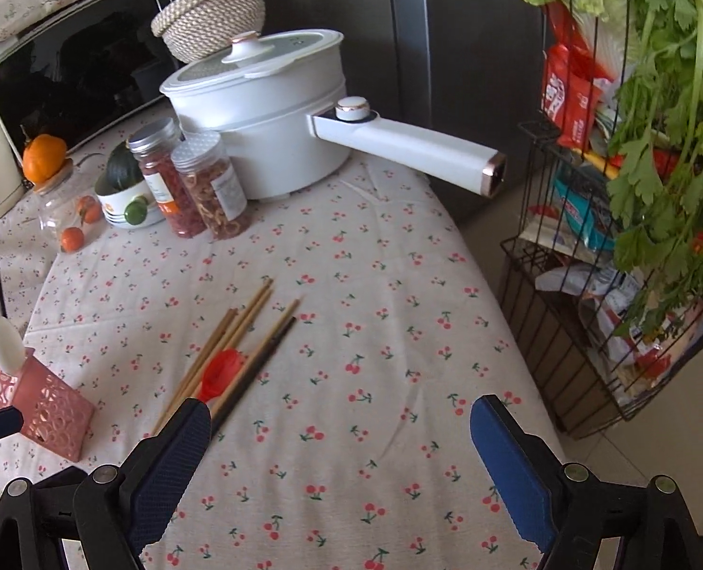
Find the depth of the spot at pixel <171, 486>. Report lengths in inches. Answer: 2.8
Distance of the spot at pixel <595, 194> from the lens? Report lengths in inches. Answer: 11.1
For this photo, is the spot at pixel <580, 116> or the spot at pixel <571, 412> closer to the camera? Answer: spot at pixel <580, 116>
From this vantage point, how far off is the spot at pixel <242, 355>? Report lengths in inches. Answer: 11.8
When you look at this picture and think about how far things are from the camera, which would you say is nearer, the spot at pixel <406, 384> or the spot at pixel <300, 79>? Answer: spot at pixel <406, 384>
